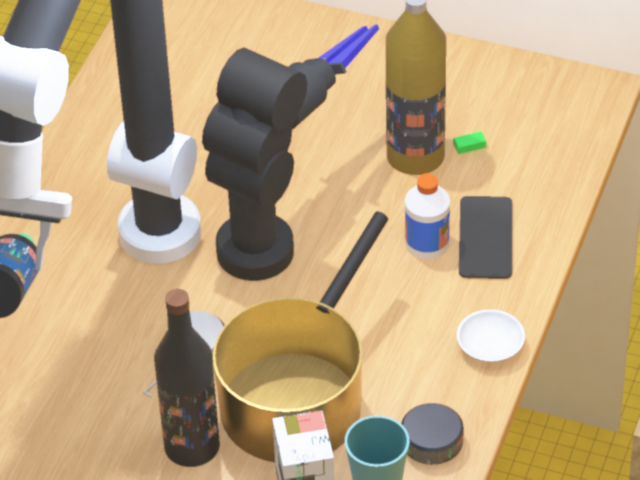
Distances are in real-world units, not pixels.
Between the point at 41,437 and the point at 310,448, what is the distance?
405mm

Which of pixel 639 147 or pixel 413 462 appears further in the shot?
pixel 639 147

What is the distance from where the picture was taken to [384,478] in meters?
3.273

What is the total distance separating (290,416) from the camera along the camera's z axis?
10.842ft

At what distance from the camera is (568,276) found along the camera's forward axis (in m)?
3.640

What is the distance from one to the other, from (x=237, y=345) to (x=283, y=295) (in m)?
0.166

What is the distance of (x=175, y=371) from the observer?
3258 mm

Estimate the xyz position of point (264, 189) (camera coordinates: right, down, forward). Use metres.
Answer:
(-0.077, -0.070, 3.489)

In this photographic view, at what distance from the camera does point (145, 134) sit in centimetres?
349.2

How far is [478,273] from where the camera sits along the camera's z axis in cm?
361.2

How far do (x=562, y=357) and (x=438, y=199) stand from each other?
3.062ft

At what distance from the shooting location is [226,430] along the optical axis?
343.0cm

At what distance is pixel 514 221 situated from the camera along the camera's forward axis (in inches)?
145.33

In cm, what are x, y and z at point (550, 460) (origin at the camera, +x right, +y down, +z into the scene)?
(41.0, 39.2, 449.0)

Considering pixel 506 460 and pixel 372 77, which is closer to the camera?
pixel 372 77

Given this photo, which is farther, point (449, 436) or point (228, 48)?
point (228, 48)

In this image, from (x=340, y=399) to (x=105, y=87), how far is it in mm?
807

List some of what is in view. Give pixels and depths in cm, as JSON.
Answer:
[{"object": "box", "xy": [302, 448], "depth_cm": 326.8}, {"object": "block", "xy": [469, 142], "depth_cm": 378.2}]
